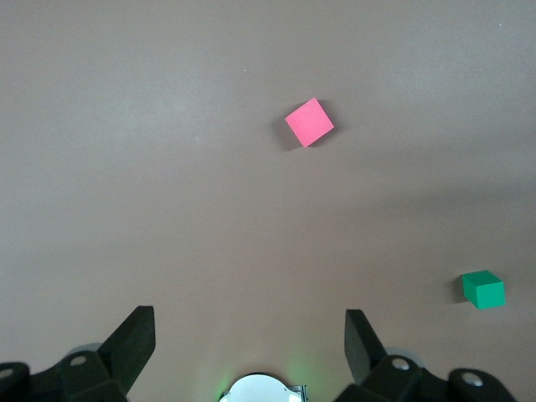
Input: Give the horizontal offset in the image from the fingertips to the pink cube. Use cm. Roughly is fine. Count left as positive.
Output: -8
Input: gripper pushed 28 centimeters where it points... still short of the pink cube?
Output: Yes
